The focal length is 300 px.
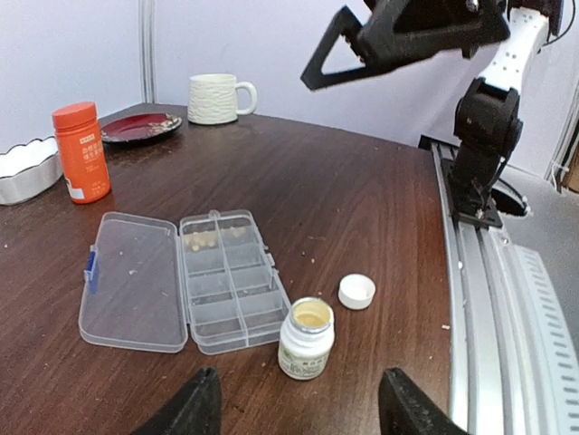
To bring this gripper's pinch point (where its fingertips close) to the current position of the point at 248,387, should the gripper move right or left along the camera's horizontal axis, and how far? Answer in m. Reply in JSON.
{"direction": "left", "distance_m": 0.029}

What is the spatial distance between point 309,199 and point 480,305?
205 millimetres

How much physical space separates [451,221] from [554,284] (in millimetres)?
142

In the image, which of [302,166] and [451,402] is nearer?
[451,402]

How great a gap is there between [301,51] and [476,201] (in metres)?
0.46

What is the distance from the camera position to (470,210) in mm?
330

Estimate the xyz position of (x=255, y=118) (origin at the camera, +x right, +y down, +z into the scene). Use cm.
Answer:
(-8.4, -21.7, 58.3)

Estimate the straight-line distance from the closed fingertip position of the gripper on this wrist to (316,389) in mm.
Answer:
79

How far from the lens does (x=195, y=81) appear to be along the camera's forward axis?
48.4 centimetres

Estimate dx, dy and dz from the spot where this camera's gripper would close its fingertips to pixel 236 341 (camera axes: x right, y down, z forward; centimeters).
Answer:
(-3.8, 1.6, 8.0)

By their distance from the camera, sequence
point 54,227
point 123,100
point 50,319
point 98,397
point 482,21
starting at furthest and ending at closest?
point 123,100 > point 54,227 > point 50,319 > point 98,397 > point 482,21

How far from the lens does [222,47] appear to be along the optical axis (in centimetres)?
61.5

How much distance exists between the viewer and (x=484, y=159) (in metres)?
0.34

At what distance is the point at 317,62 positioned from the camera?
0.20 meters

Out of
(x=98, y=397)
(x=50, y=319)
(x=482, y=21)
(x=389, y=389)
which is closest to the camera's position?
(x=389, y=389)

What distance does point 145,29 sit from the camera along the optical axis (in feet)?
2.03

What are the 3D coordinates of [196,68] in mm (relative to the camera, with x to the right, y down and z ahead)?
(-252, -394, 663)

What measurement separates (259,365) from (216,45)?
2.284ft

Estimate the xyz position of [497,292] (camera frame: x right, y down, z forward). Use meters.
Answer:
(0.182, 0.060, 0.233)

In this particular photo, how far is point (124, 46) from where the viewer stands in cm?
59.0

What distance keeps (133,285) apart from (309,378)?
14.7 centimetres

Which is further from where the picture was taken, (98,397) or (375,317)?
(375,317)

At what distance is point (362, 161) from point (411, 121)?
221 millimetres

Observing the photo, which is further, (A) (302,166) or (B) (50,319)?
(A) (302,166)

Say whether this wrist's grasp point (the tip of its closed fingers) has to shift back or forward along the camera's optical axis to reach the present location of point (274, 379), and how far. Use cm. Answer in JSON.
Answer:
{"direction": "forward", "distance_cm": 7.0}

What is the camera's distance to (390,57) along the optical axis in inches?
4.62

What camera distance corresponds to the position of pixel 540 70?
0.41 metres
